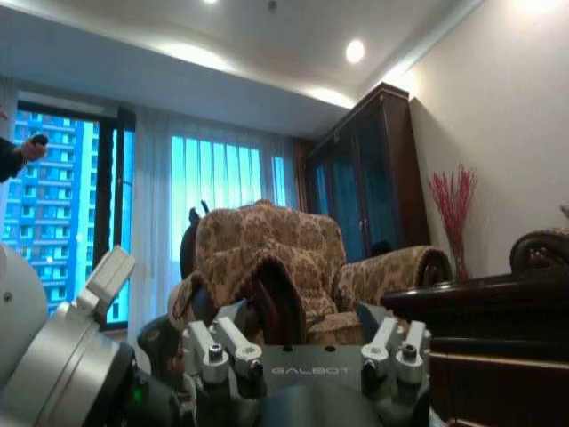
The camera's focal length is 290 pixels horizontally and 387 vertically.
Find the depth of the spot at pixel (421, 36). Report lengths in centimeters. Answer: Around 300 cm.
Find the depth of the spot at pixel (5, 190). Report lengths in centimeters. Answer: Around 243 cm.
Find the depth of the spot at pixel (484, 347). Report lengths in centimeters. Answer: Around 52 cm.
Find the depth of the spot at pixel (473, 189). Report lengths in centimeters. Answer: Around 249 cm.
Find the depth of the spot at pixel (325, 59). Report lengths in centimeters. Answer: Around 327 cm.
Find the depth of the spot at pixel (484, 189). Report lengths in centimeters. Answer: Around 241 cm.
